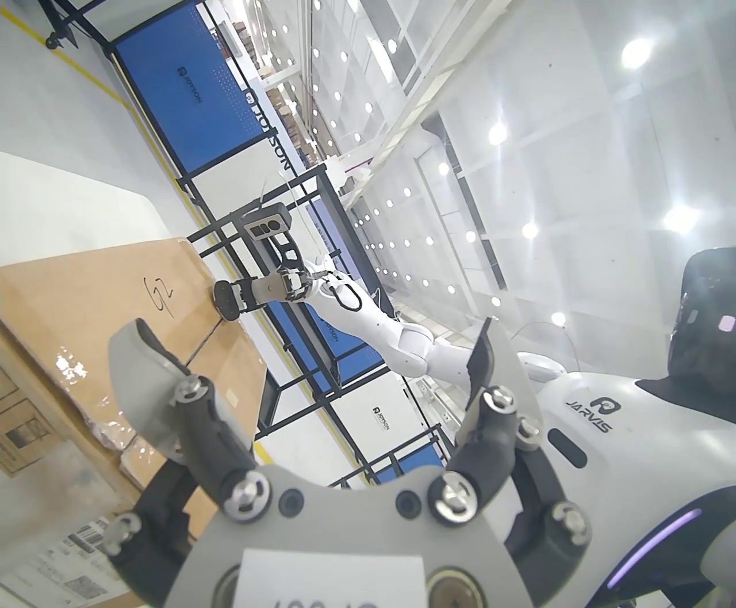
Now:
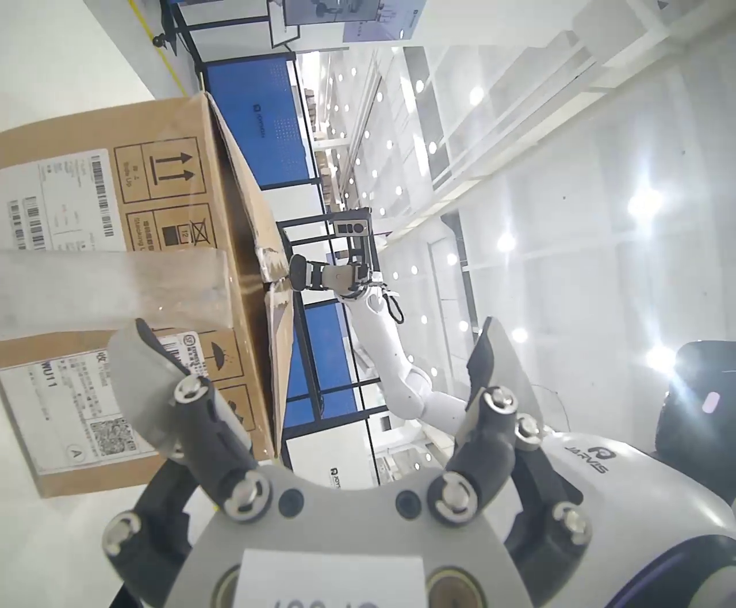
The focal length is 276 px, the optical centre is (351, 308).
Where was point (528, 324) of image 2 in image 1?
[537, 217]
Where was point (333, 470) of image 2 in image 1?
[376, 409]
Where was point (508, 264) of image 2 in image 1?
[502, 159]
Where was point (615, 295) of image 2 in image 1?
[625, 162]
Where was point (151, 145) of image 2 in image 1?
out of view
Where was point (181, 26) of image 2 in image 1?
[72, 12]
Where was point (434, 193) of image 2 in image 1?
[407, 99]
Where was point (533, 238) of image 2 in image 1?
[526, 120]
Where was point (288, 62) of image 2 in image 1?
[199, 3]
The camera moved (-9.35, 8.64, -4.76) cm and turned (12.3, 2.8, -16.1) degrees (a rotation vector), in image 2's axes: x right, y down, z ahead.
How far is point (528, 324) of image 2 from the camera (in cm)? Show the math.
Match in image 1: (537, 217)
Lens distortion: small
Corrected for the turn = (537, 217) rotated by (-12.3, -2.8, 16.1) degrees = (522, 330)
Parallax in x = 522 - 528 = -6 px, too small to triangulate
Estimated depth ≈ 485.4 cm
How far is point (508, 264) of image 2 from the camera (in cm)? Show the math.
Match in image 1: (502, 159)
Lens distortion: small
Corrected for the turn = (502, 159) rotated by (-12.3, -2.8, 16.1) degrees = (499, 271)
Parallax in x = 499 - 508 = -9 px, too small to triangulate
Estimated depth ≈ 494.7 cm
